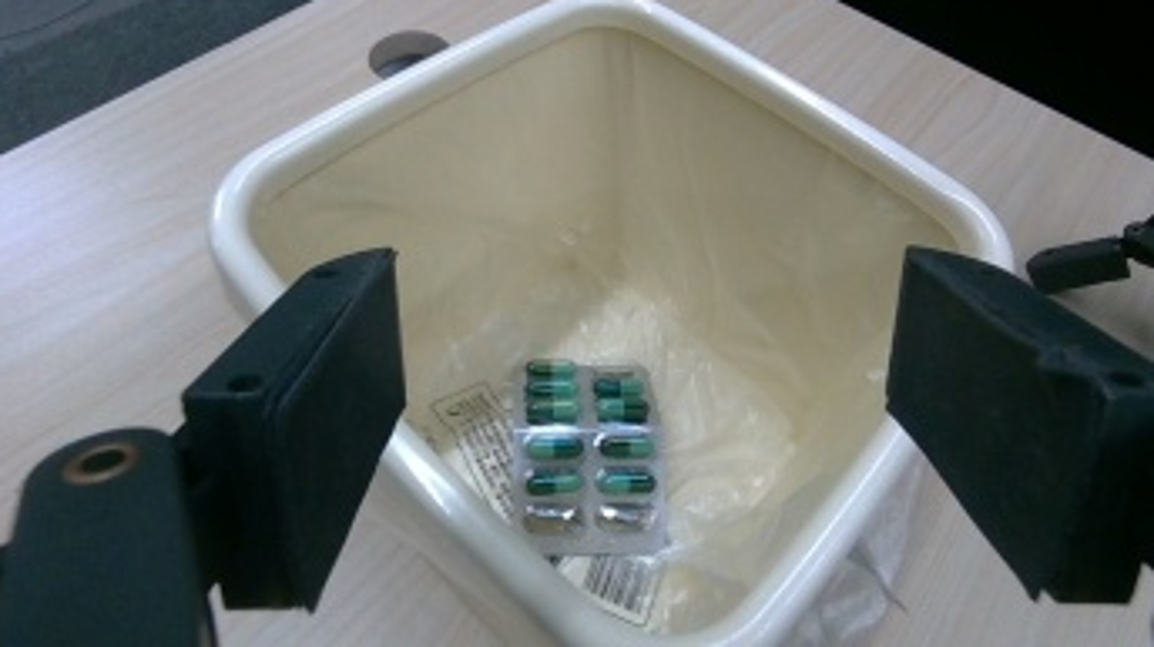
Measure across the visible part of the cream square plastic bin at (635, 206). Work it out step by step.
Actual size ~ 15.9 cm
Opposite edges: (310, 121), (874, 509)
Apparent size = sqrt((874 - 310)**2 + (509 - 121)**2) = 685 px
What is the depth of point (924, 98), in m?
0.45
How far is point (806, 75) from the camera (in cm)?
45.8
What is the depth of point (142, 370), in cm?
30.3
